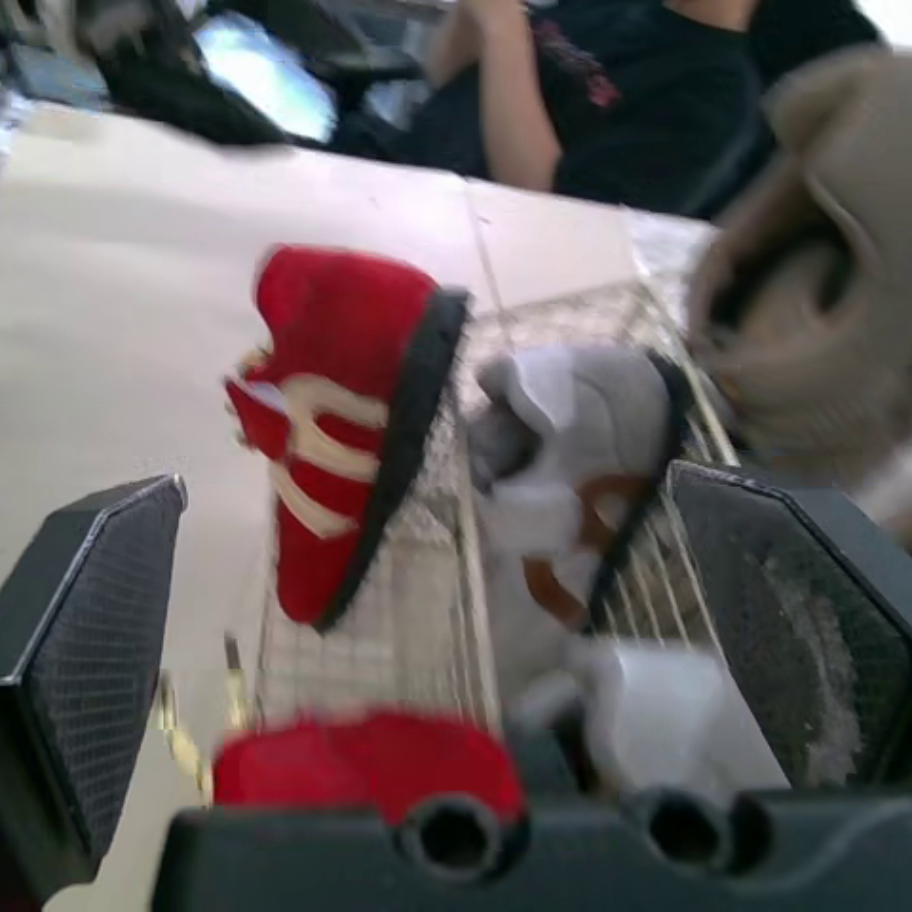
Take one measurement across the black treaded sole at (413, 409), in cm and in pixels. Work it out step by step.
True size ≈ 12.1 cm
Edge pixels: (343, 616), (455, 289)
Apparent size = √((455 − 343)² + (616 − 289)²) = 346 px
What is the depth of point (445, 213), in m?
0.653
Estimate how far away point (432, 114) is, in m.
0.978
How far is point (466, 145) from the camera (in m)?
0.942
